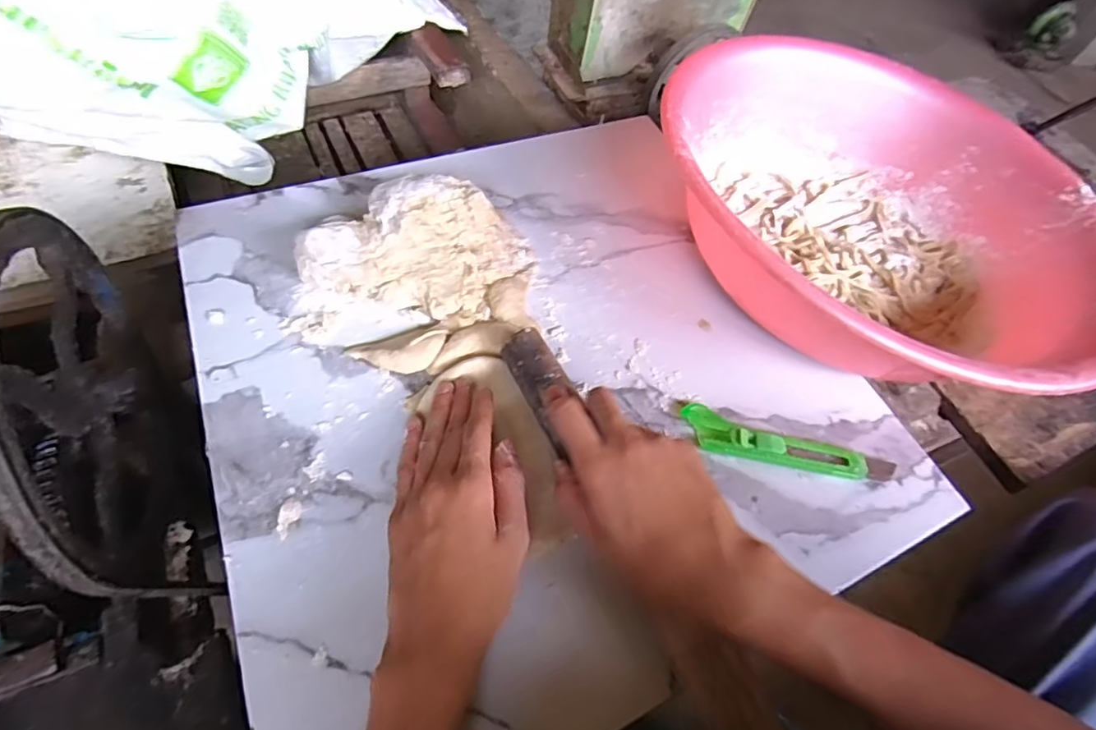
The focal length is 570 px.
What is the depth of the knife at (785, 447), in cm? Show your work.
Edge pixels: (678, 414), (890, 478)
Physical size parallel to the image plane: about 16.8 cm
Size in pixels = sqrt((890 - 678)^2 + (478 - 414)^2) = 221 px
Distance from the camera = focal length * physical size / size in pixels = 570 * 16.8 / 221 = 43.3 cm
